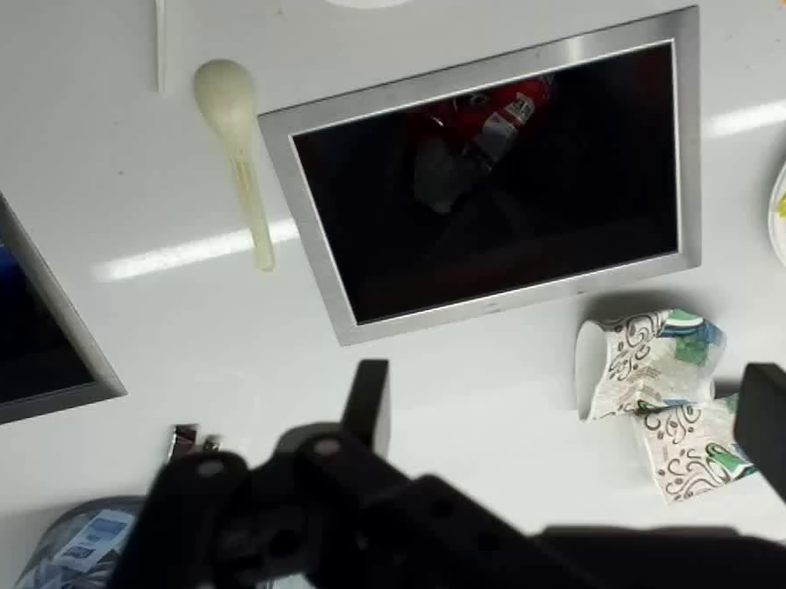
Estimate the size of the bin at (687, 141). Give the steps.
Real size: about 28.8 cm
Edges: (300, 236), (700, 136)
Size in the image = sqrt((700 - 300)^2 + (236 - 136)^2) = 412 px
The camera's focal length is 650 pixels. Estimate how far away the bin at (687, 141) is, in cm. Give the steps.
Distance = focal length * real size / size in the image = 650 * 28.8 / 412 = 45.4 cm
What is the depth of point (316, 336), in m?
0.515
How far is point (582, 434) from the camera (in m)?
0.589
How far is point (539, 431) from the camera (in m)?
0.583
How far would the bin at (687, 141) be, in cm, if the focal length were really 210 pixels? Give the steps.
Distance = focal length * real size / size in the image = 210 * 28.8 / 412 = 14.7 cm
